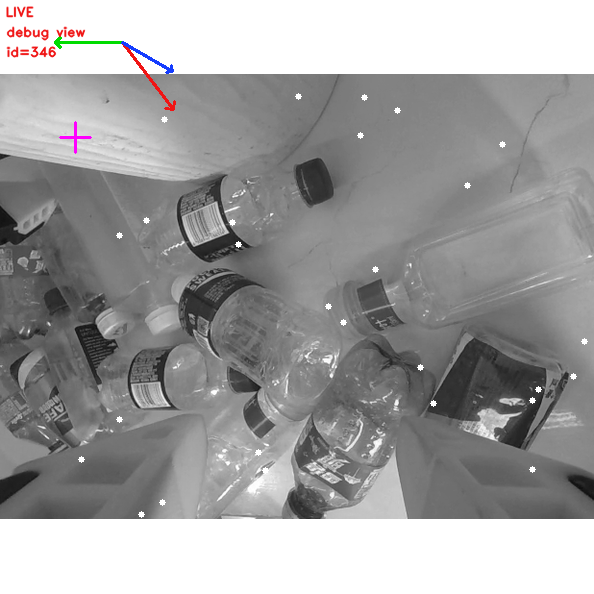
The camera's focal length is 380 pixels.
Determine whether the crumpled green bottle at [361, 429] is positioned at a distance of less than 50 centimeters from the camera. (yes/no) Yes.
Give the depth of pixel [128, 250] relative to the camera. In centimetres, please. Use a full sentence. The scene depth at pixel [128, 250] is 38.7 centimeters.
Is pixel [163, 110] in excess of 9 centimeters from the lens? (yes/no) Yes.
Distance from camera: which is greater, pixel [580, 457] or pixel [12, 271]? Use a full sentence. Looking at pixel [580, 457] and pixel [12, 271], the one further back is pixel [12, 271].
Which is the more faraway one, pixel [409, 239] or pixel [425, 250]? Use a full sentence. Out of pixel [409, 239] and pixel [425, 250], the one further from the camera is pixel [409, 239].
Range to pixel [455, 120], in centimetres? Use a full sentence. The depth of pixel [455, 120] is 24.8 centimeters.
